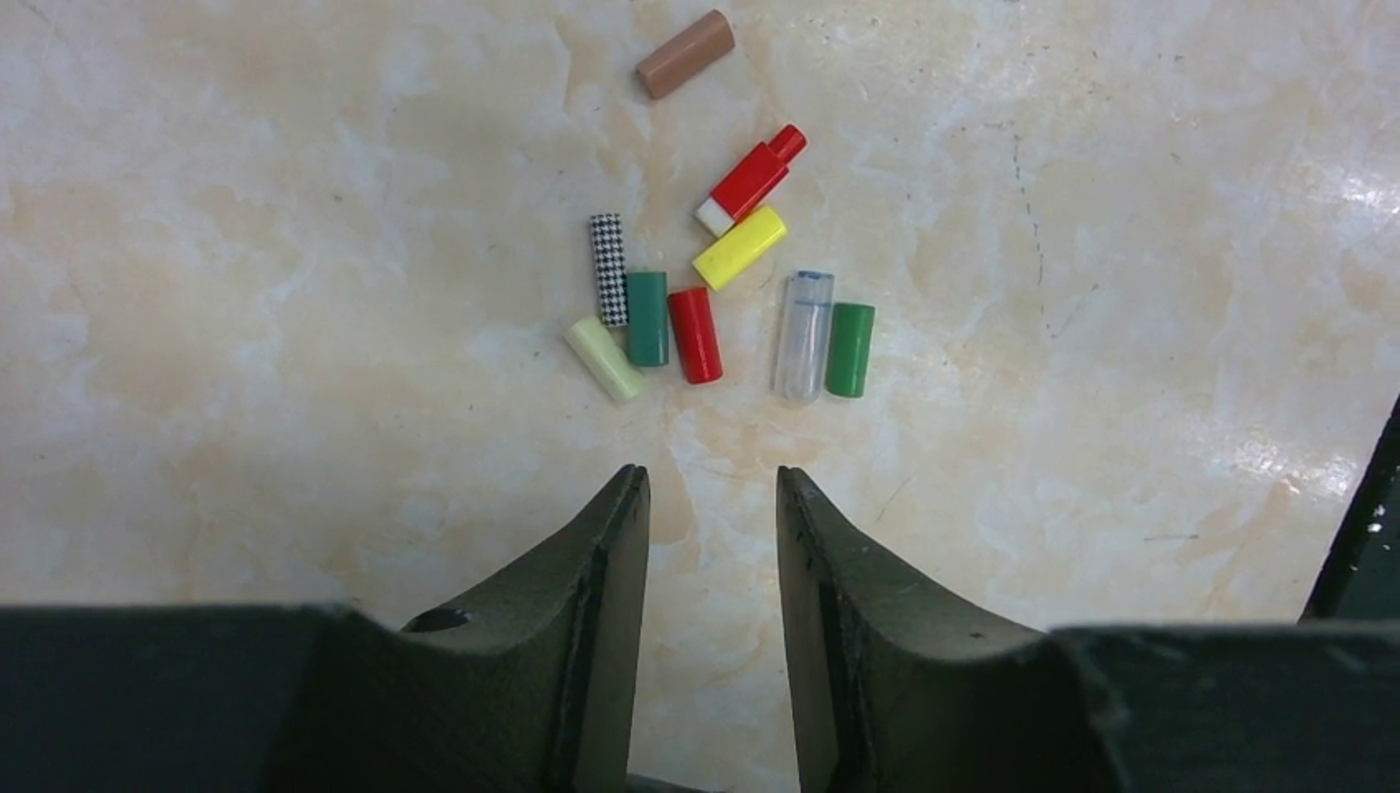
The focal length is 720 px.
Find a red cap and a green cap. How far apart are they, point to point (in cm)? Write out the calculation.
Red cap: pixel (692, 321), depth ≈ 22.9 cm
Green cap: pixel (852, 318), depth ≈ 23.1 cm
Offset across the image ≈ 5.2 cm
Depth offset = 23.1 - 22.9 = 0.2 cm
Total distance = √(offset across the image² + depth offset²) = √(5.2² + 0.2²) = 5.2 cm
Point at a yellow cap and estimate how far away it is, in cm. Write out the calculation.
Location: (755, 235)
Opposite edges: (704, 277), (778, 215)
Span in the image = √((778 - 704)² + (277 - 215)²) = 97 px
True span ≈ 3.0 cm
Depth = focal length × true span / span in the image = 720 × 3.0 / 97 = 22.3 cm
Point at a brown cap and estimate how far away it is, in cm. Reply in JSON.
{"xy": [702, 45], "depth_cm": 21.5}
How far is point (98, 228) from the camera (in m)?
0.228
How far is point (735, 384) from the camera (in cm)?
24.2
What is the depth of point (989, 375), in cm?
24.4
